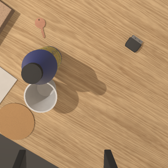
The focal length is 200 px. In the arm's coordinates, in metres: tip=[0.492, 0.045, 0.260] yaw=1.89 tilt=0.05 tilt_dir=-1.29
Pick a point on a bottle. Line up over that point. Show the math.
Bottle: pixel (44, 61)
Spot straight below the gripper: (73, 69)
Offset right in the image ≈ -0.043 m
Offset up in the image ≈ 0.038 m
Image right, in the arm's axes = (cos(yaw), sin(yaw)) = (cos(1.89), sin(1.89)) = (-0.314, 0.949)
Image up, in the arm's axes = (-sin(yaw), cos(yaw)) = (-0.949, -0.314)
Move = offset right * image right + offset up * image up = -0.043 * (-0.314, 0.949) + 0.038 * (-0.949, -0.314) = (-0.023, -0.053) m
Goal = tip + move = (0.492, 0.045) + (-0.023, -0.053) = (0.469, -0.008) m
Distance to move = sqrt((-0.023)^2 + (-0.053)^2) = 0.058 m
Already lined up (within 0.02 m)? 0.058 >= 0.02, so no
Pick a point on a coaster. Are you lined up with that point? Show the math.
Coaster: pixel (15, 121)
Spot straight below the gripper: (73, 69)
Offset right in the image ≈ -0.145 m
Offset up in the image ≈ -0.134 m
Image right, in the arm's axes = (cos(yaw), sin(yaw)) = (cos(1.89), sin(1.89)) = (-0.314, 0.949)
Image up, in the arm's axes = (-sin(yaw), cos(yaw)) = (-0.949, -0.314)
Move = offset right * image right + offset up * image up = -0.145 * (-0.314, 0.949) + (-0.134) * (-0.949, -0.314) = (0.173, -0.096) m
Goal = tip + move = (0.492, 0.045) + (0.173, -0.096) = (0.665, -0.051) m
Distance to move = sqrt(0.173^2 + (-0.096)^2) = 0.198 m
Lined up (within 0.02 m)? 0.198 >= 0.02, so no
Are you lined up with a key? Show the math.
Key: pixel (40, 25)
Spot straight below the gripper: (73, 69)
Offset right in the image ≈ -0.076 m
Offset up in the image ≈ 0.104 m
Image right, in the arm's axes = (cos(yaw), sin(yaw)) = (cos(1.89), sin(1.89)) = (-0.314, 0.949)
Image up, in the arm's axes = (-sin(yaw), cos(yaw)) = (-0.949, -0.314)
Move = offset right * image right + offset up * image up = -0.076 * (-0.314, 0.949) + 0.104 * (-0.949, -0.314) = (-0.075, -0.105) m
Goal = tip + move = (0.492, 0.045) + (-0.075, -0.105) = (0.417, -0.060) m
Distance to move = sqrt((-0.075)^2 + (-0.105)^2) = 0.129 m
Lined up (within 0.02 m)? 0.129 >= 0.02, so no
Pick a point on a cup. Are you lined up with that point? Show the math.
Cup: pixel (40, 97)
Spot straight below the gripper: (73, 69)
Offset right in the image ≈ -0.077 m
Offset up in the image ≈ -0.066 m
Image right, in the arm's axes = (cos(yaw), sin(yaw)) = (cos(1.89), sin(1.89)) = (-0.314, 0.949)
Image up, in the arm's axes = (-sin(yaw), cos(yaw)) = (-0.949, -0.314)
Move = offset right * image right + offset up * image up = -0.077 * (-0.314, 0.949) + (-0.066) * (-0.949, -0.314) = (0.087, -0.052) m
Goal = tip + move = (0.492, 0.045) + (0.087, -0.052) = (0.579, -0.007) m
Distance to move = sqrt(0.087^2 + (-0.052)^2) = 0.101 m
Lined up (within 0.02 m)? 0.101 >= 0.02, so no
